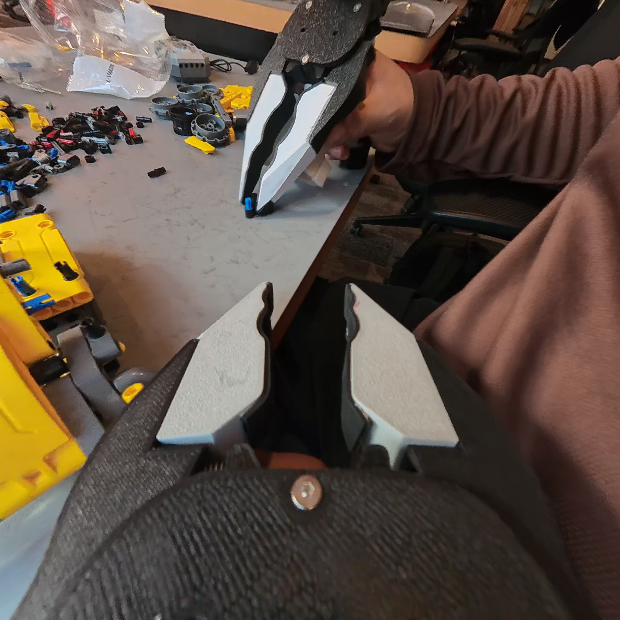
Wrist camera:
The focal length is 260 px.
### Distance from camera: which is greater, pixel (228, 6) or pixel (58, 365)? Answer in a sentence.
Pixel (228, 6) is farther.

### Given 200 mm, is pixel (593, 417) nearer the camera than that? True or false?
true

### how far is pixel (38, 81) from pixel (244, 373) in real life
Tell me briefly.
519 mm

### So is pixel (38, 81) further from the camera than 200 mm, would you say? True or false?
true

